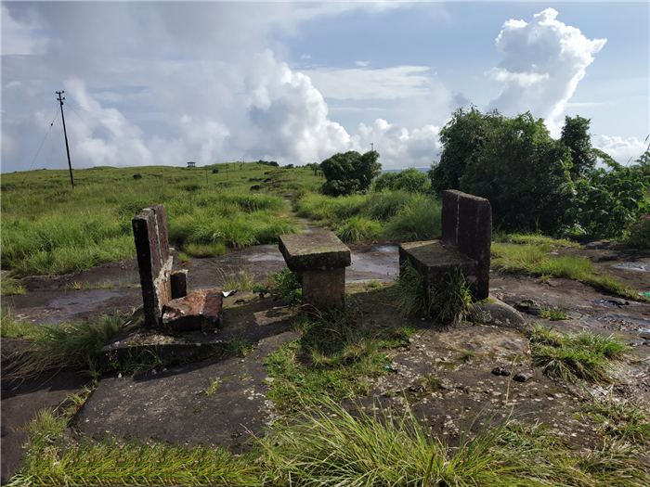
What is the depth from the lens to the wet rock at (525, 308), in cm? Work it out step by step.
Opposite edges: (515, 303), (540, 308)
True size across the view ≈ 30.9 cm
Size in pixels = √((540 − 515)² + (308 − 303)²) = 25 px
Focal length ≈ 390 px
Depth = focal length × true size / size in pixels = 390 × 30.9 / 25 = 482.0 cm
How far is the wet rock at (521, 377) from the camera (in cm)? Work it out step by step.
Opposite edges: (512, 377), (532, 376)
True size across the view ≈ 15.5 cm
Size in pixels = √((532 − 512)² + (377 − 376)²) = 20 px
Depth = focal length × true size / size in pixels = 390 × 15.5 / 20 = 302.2 cm
